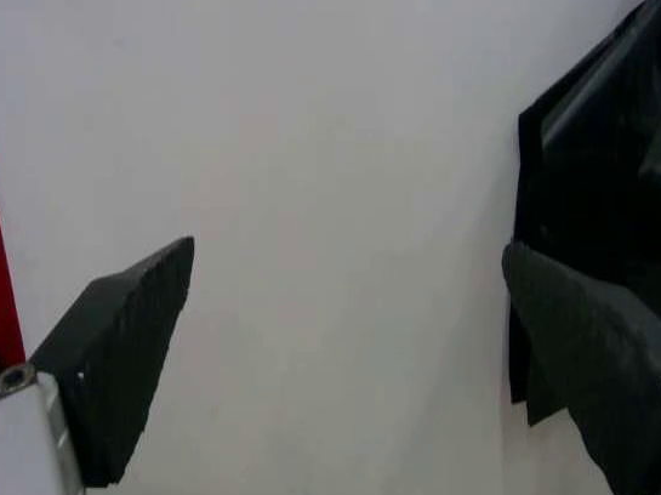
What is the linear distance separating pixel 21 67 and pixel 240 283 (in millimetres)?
301

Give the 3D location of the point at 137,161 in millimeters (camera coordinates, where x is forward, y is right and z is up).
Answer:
(442, -221, 74)

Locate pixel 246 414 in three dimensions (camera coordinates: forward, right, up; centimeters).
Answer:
(51.2, -11.0, -16.5)

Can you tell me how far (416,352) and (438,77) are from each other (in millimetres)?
248

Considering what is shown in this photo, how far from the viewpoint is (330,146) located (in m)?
0.444

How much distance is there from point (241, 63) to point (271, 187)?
105mm

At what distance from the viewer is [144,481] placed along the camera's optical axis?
529mm

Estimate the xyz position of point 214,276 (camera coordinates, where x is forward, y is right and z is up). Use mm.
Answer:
(472, -141, -26)

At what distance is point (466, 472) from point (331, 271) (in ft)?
0.936

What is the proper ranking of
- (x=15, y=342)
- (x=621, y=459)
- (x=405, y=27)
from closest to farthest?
(x=621, y=459), (x=405, y=27), (x=15, y=342)

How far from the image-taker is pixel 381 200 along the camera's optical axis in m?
0.458

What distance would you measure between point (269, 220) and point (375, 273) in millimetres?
135

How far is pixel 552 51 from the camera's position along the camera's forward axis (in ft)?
1.410

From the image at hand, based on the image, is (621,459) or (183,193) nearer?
(621,459)

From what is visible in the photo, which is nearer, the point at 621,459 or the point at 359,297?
the point at 621,459

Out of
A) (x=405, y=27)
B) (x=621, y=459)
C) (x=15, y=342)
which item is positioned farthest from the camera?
(x=15, y=342)

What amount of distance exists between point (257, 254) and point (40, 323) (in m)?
0.288

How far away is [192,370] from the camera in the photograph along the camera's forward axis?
19.56 inches

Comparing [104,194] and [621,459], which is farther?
[104,194]

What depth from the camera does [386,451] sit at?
1.735 ft

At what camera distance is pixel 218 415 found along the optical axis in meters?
0.511

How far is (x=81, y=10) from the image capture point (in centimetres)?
40.8

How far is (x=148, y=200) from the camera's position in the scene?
452mm
